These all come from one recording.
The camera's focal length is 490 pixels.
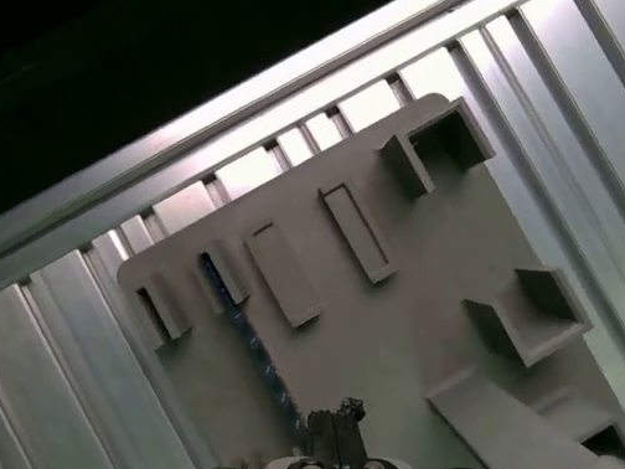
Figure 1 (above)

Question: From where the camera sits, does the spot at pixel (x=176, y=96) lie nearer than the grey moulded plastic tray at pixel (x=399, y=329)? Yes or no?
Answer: no

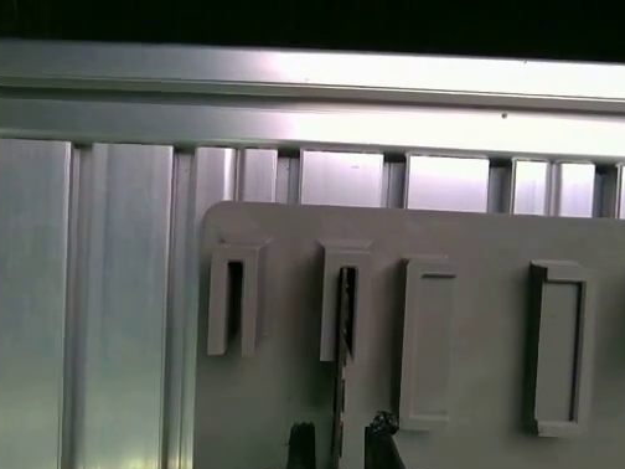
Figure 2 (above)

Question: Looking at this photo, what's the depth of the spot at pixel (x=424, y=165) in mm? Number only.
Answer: 182

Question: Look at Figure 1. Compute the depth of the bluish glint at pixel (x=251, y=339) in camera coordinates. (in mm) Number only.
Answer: 253

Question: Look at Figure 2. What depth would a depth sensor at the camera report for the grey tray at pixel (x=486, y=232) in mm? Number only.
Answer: 179

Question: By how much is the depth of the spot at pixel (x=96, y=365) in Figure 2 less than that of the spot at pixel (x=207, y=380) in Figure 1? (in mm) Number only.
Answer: 81

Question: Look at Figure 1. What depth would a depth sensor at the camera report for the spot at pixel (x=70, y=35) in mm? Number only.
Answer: 1049

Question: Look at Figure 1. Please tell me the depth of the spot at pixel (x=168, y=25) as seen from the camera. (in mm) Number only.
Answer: 1056

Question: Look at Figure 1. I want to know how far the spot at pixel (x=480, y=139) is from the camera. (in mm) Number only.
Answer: 235

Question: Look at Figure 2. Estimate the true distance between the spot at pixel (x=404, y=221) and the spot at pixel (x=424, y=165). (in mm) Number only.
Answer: 23

